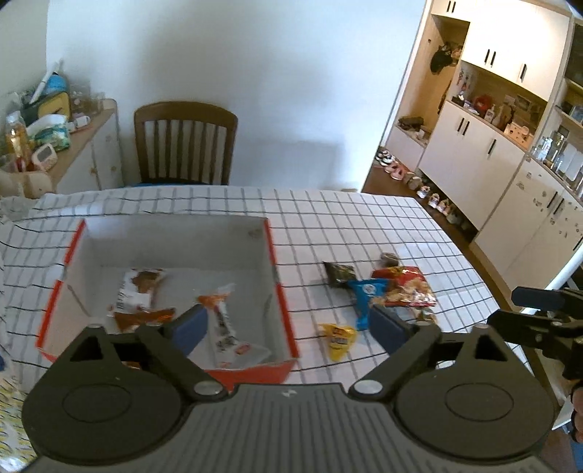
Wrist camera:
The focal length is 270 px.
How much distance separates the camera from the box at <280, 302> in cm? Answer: Approx. 28.9 centimetres
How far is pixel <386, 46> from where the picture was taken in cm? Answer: Approx. 94.2 centimetres
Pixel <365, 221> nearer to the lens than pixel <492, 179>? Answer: Yes
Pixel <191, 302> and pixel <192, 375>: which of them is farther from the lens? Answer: Pixel <191, 302>
